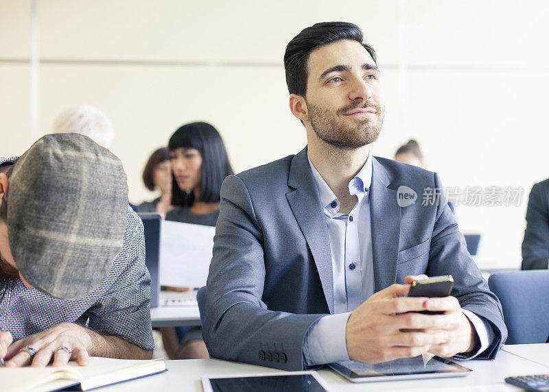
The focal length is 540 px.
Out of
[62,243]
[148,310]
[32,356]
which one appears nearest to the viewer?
[62,243]

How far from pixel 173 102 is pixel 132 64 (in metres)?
0.57

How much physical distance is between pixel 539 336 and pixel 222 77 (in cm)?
453

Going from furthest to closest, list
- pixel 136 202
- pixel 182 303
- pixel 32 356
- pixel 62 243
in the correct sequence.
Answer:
pixel 136 202 > pixel 182 303 > pixel 32 356 > pixel 62 243

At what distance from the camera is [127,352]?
1449mm

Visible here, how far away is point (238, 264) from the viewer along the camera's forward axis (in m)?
1.45

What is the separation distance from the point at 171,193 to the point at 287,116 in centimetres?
239

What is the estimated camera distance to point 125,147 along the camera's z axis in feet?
18.0

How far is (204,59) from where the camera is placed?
561 centimetres

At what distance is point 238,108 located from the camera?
5652 mm

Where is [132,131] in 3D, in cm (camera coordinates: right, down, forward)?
(-145, -66, 551)

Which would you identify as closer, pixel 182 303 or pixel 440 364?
pixel 440 364

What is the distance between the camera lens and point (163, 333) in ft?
10.5

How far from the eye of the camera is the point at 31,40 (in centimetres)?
542

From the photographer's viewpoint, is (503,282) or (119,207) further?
(503,282)

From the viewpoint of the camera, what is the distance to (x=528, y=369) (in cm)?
115

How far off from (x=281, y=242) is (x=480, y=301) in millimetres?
554

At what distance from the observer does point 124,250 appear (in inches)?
58.5

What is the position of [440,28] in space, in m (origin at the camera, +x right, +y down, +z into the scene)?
(1.82, -1.85, 5.94)

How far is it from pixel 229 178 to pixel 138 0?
14.8 feet

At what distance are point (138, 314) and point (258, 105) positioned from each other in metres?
4.37

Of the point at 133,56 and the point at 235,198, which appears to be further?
the point at 133,56

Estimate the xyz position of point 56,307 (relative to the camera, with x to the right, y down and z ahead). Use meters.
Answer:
(-0.57, 0.29, 1.42)
